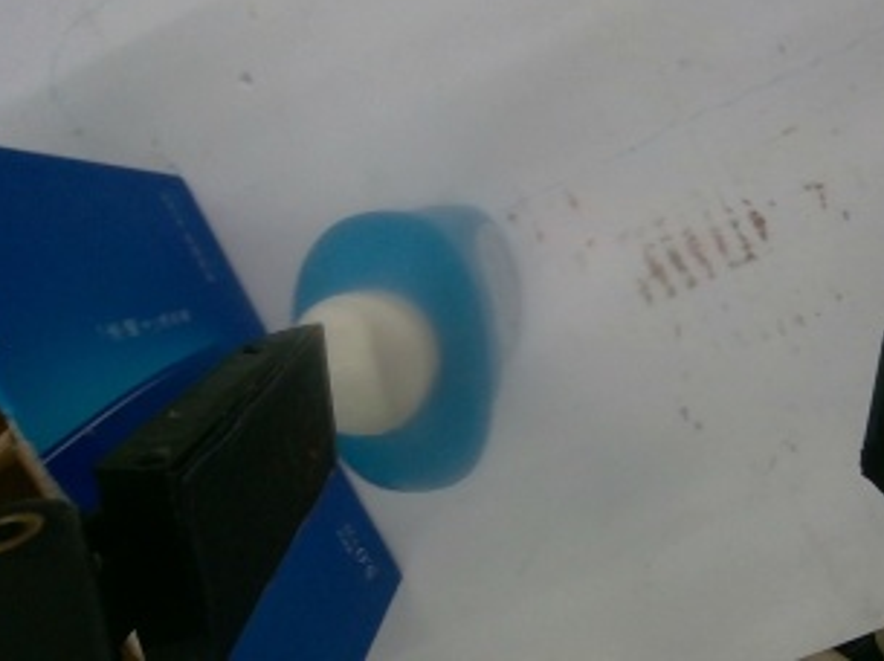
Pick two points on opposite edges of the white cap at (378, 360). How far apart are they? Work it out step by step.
Real size: about 3.0 cm
Edge pixels: (355, 295), (400, 423)
Size in pixels = sqrt((400 - 355)^2 + (423 - 295)^2) = 136 px
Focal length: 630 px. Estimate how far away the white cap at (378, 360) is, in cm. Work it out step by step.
Distance from the camera = focal length * real size / size in pixels = 630 * 3.0 / 136 = 13.9 cm
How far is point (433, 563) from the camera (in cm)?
34.7
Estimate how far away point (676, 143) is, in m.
0.315
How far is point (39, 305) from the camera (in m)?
0.199
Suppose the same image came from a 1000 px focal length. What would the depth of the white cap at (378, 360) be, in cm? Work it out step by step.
Distance from the camera = focal length * real size / size in pixels = 1000 * 3.0 / 136 = 22.1 cm
